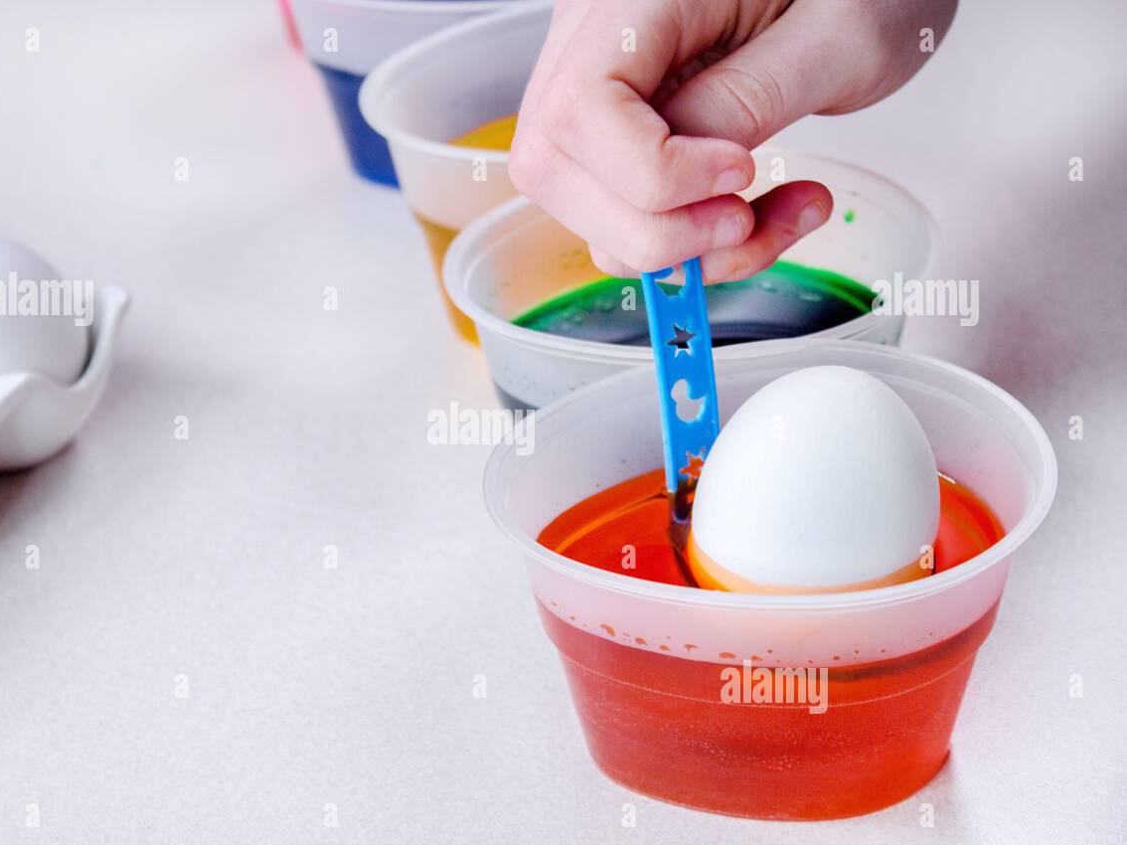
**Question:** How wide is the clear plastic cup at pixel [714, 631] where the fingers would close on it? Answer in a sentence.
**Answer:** Side to side, the width of the clear plastic cup at pixel [714, 631] is about 8.7 cm.

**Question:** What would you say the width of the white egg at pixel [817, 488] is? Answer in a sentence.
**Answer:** The real width of the white egg at pixel [817, 488] is roughly 4.7 cm.

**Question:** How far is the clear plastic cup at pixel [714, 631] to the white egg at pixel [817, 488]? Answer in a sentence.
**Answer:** The 3D distance between the clear plastic cup at pixel [714, 631] and the white egg at pixel [817, 488] comes to 3.1 cm.

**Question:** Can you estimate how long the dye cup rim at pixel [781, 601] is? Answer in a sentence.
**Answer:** From one end to the other, the dye cup rim at pixel [781, 601] is roughly 9.9 cm.

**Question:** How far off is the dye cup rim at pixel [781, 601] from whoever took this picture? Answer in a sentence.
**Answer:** Along the camera's viewing axis, the dye cup rim at pixel [781, 601] is 33.9 cm out.

